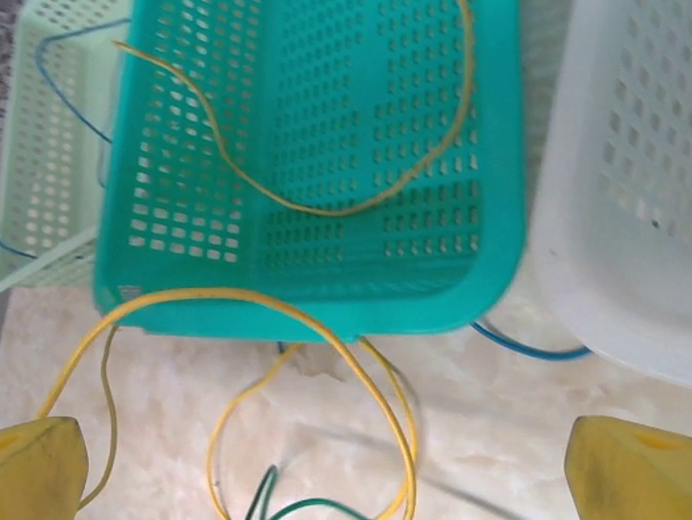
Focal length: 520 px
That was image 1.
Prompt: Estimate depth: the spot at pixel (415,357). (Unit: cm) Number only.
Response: 29.6

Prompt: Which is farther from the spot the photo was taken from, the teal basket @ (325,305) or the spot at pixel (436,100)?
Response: spot at pixel (436,100)

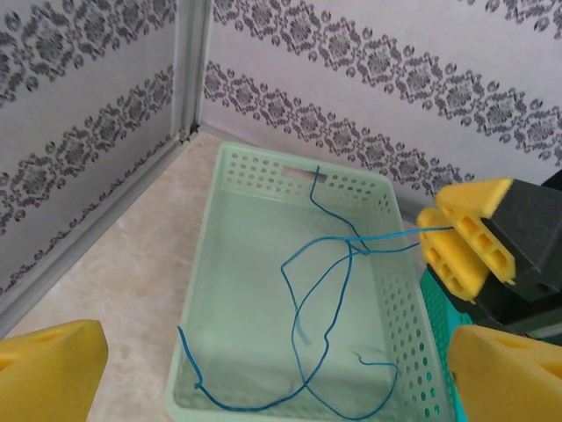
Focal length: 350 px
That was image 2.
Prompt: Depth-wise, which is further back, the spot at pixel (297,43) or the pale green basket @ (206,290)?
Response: spot at pixel (297,43)

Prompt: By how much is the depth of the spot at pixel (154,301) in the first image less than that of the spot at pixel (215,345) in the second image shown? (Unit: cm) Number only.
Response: 10.7

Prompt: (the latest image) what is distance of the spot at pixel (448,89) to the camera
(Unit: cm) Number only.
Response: 47.2

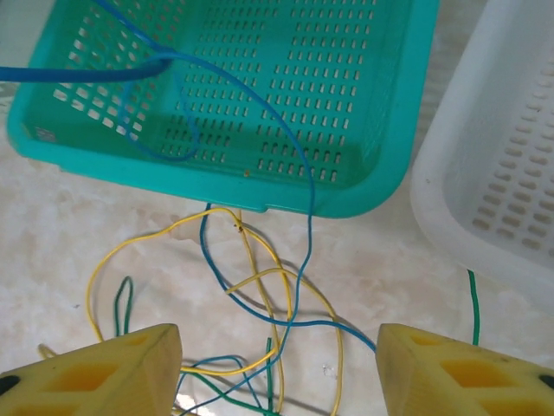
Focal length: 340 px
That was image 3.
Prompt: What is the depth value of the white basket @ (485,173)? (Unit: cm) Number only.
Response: 23.8

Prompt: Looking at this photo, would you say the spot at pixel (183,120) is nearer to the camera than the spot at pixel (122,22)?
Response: No.

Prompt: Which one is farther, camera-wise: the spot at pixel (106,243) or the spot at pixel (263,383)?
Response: spot at pixel (106,243)

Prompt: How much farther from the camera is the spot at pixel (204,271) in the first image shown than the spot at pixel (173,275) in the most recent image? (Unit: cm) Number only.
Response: 6.7

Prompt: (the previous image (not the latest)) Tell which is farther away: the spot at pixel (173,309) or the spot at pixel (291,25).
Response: spot at pixel (291,25)

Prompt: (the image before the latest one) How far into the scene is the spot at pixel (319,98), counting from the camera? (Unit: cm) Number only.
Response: 54.4

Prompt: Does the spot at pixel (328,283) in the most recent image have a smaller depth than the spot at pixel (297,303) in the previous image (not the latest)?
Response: Yes.

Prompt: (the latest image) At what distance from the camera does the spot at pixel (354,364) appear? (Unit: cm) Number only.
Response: 23.6

